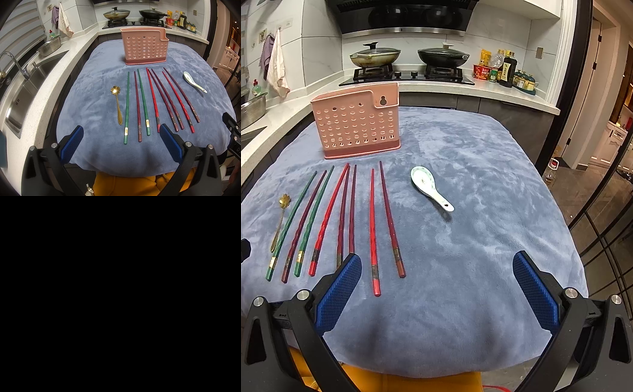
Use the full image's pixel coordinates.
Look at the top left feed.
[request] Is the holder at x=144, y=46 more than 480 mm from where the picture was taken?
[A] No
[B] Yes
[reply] A
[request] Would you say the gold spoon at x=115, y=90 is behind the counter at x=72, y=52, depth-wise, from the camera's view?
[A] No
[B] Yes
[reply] A
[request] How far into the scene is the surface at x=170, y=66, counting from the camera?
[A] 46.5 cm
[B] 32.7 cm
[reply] B
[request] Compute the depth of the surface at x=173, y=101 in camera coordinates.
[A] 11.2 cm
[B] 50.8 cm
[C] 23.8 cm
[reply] C
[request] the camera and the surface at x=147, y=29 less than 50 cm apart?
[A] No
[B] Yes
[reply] B
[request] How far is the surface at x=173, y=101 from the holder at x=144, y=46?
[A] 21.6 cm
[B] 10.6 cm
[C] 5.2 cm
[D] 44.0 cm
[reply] A
